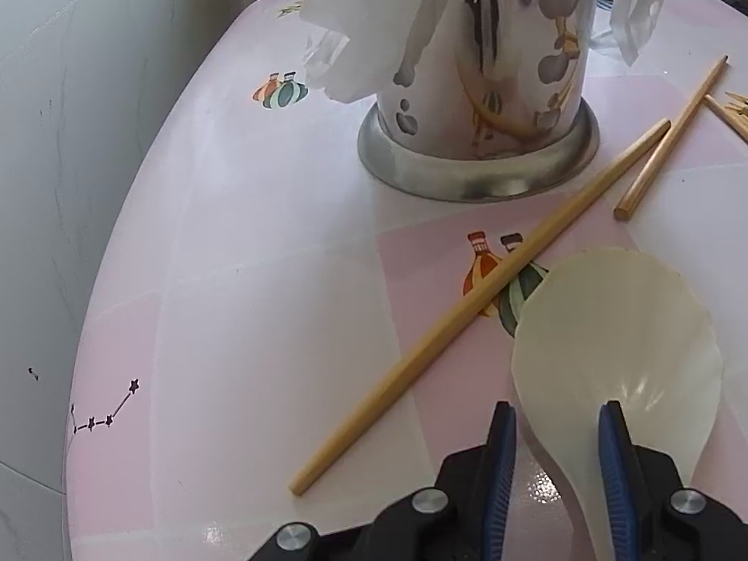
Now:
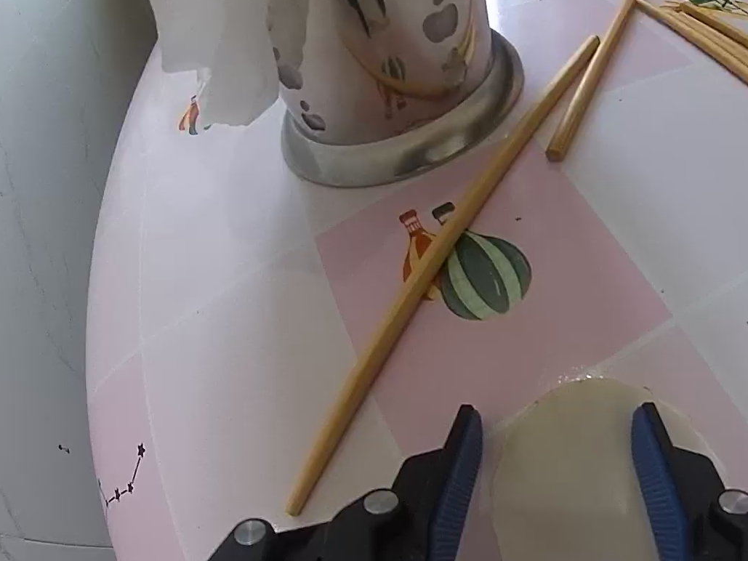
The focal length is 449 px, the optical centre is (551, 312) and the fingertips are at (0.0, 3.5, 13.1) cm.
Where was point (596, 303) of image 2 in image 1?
[642, 349]
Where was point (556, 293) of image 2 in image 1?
[607, 334]
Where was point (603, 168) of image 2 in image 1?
[662, 235]
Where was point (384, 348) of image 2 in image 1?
[432, 352]
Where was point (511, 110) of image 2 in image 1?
[585, 167]
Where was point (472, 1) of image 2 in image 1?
[578, 57]
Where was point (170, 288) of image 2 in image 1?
[210, 241]
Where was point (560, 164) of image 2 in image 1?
[625, 223]
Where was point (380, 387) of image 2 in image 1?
[420, 387]
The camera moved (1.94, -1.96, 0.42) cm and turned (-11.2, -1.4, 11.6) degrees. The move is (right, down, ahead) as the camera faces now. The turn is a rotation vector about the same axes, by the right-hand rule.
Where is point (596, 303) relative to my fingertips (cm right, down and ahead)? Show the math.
In image 1: (642, 349)
Lens distortion: small
Corrected for the turn = (642, 349) rotated by (11.2, 1.4, -11.6) degrees = (651, 241)
Disparity in y = 241 − 303 = -62 px
Pixels from centre = 241 − 312 = -71 px
Depth = (focal length × move down − pixels from centre × move ahead) / disparity = (449 × (-1.96) − (-71) × 0.42) / (-62) = (-880.04 − (-29.82)) / (-62) = -850.22 / (-62) = 13.7 cm
Right of the camera = (x − centre x) × depth / focal length = (596 − 551) × 13.7 / 449 = 1.4 cm
Down from the camera = (y − centre y) × depth / focal length = (303 − 312) × 13.7 / 449 = -0.3 cm
From the fingertips = (right, down, depth) − fingertips = (1.4, -0.3, 13.7) − (0.0, 3.5, 13.1) = (1.4, -3.8, 0.6) cm
Would closing now pinch that exact spot? no
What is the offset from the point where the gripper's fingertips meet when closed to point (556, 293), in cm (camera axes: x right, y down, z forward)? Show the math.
In image 1: (607, 334)
Lens distortion: small
Corrected for the turn = (607, 334) rotated by (11.2, 1.4, -11.6) degrees = (613, 233)
Disparity in y = 233 − 293 = -60 px
Pixels from centre = 233 − 312 = -79 px
Depth = (focal length × move down − pixels from centre × move ahead) / disparity = (449 × (-1.96) − (-79) × 0.42) / (-60) = (-880.04 − (-33.18)) / (-60) = -846.86 / (-60) = 14.1 cm
Right of the camera = (x − centre x) × depth / focal length = (556 − 551) × 14.1 / 449 = 0.2 cm
Down from the camera = (y − centre y) × depth / focal length = (293 − 312) × 14.1 / 449 = -0.6 cm
From the fingertips = (right, down, depth) − fingertips = (0.2, -0.6, 14.1) − (0.0, 3.5, 13.1) = (0.2, -4.1, 1.0) cm
Would closing now pinch that exact spot? no
